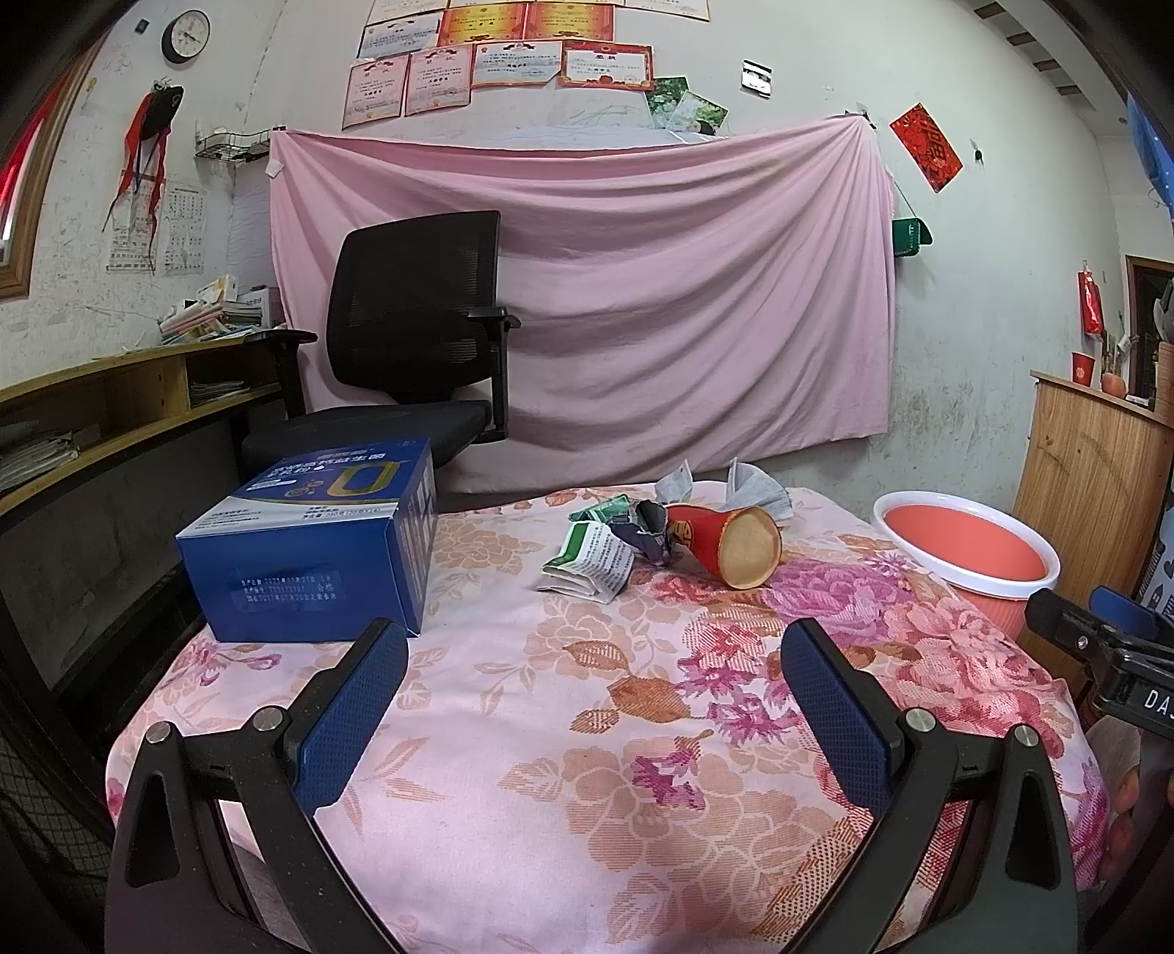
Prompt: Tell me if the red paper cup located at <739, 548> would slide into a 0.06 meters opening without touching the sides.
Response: yes

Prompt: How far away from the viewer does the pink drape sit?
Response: Maybe 1.112 meters.

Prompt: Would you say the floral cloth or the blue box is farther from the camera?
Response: Looks like the blue box.

